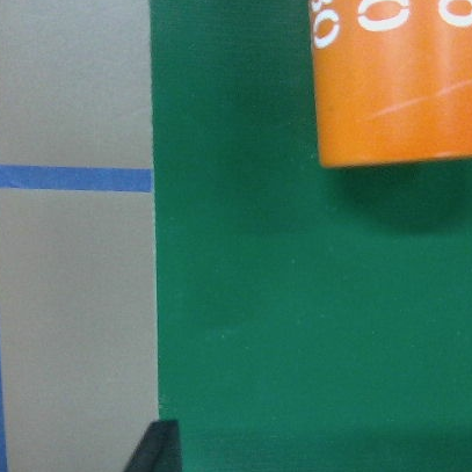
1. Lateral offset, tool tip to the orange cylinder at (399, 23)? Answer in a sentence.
The horizontal offset in the image from the tool tip to the orange cylinder at (399, 23) is 11 mm right.
